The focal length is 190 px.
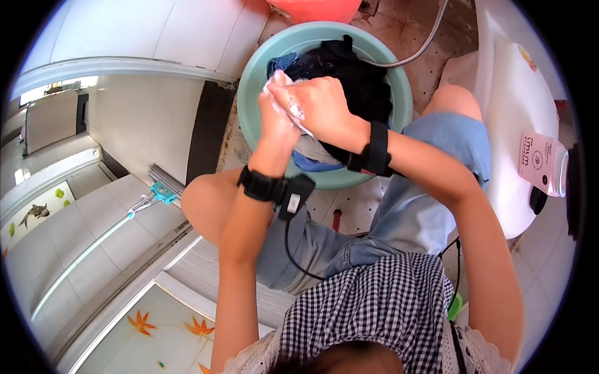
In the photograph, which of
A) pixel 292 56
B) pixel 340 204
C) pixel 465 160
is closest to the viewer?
pixel 465 160

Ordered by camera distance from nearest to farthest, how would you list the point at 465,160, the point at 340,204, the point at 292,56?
the point at 465,160, the point at 292,56, the point at 340,204

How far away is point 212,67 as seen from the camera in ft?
1.465

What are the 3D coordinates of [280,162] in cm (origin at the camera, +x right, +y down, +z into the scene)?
(-1.0, -3.9, 24.6)

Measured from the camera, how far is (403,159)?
197 mm

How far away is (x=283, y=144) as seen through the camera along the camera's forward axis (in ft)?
0.777

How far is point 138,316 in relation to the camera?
34.5 centimetres

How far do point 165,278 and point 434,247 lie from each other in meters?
0.766

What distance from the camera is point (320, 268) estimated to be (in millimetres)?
374

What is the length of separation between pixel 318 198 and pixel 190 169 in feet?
1.956

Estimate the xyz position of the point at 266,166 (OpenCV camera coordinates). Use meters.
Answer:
(-0.028, -0.033, 0.240)

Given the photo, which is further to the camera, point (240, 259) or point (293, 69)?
point (293, 69)

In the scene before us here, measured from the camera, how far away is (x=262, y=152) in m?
0.232

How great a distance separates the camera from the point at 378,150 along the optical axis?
20.1cm

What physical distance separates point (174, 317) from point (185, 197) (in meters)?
0.412

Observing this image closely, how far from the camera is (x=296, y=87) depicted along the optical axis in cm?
18.8

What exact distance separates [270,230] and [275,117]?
195mm

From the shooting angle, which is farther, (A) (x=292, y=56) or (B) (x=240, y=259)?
(A) (x=292, y=56)

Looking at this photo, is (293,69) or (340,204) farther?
(340,204)

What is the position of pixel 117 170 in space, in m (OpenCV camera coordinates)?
(-1.303, -0.167, 1.007)

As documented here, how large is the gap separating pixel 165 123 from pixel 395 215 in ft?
3.343

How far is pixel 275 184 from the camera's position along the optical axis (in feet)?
0.832

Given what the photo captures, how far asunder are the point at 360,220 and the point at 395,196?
0.393m
